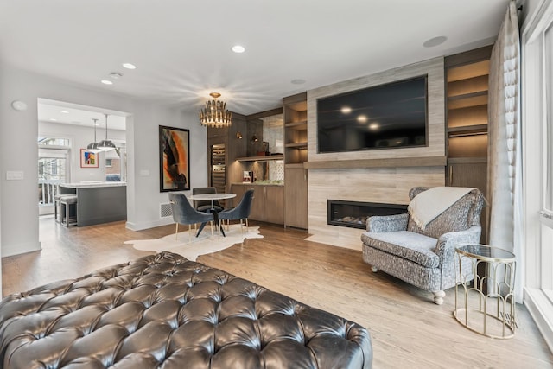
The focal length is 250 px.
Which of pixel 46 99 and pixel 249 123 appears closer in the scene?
pixel 46 99

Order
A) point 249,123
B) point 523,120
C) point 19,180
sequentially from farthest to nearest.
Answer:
point 249,123, point 19,180, point 523,120

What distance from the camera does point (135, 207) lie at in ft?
16.8

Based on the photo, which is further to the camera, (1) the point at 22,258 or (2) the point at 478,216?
(1) the point at 22,258

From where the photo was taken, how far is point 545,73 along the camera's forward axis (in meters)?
2.02

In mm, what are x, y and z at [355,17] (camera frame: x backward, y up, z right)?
(-2486, 1668, 791)

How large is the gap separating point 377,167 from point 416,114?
89cm

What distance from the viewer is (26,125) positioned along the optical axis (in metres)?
3.71

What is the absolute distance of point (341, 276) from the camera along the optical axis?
9.00 feet

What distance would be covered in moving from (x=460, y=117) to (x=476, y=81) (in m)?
0.51

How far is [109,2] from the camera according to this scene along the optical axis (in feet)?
7.25

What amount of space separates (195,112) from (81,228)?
351 centimetres

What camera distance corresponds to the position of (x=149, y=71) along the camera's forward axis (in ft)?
11.9

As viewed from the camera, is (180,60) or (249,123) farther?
(249,123)

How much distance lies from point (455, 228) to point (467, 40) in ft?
7.21

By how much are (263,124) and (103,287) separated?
229 inches

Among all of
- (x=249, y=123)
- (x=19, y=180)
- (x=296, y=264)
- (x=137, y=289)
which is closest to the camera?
(x=137, y=289)

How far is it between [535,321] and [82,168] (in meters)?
10.2

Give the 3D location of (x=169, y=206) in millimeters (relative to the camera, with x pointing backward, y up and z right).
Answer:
(-5766, -501, -2475)

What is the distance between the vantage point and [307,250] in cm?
367

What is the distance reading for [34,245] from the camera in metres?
3.72

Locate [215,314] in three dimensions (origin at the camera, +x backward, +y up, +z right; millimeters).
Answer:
(-1171, -610, -287)

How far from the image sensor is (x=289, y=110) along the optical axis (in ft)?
16.9
